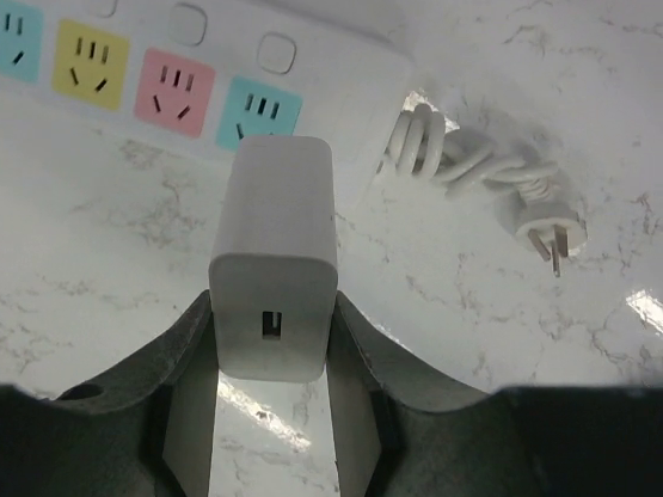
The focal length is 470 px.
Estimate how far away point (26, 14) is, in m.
0.212
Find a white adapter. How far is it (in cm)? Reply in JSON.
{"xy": [274, 276], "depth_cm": 11.0}
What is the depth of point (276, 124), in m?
0.219
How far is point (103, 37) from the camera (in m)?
0.212
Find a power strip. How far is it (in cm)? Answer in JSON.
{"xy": [180, 66], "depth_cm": 21.3}
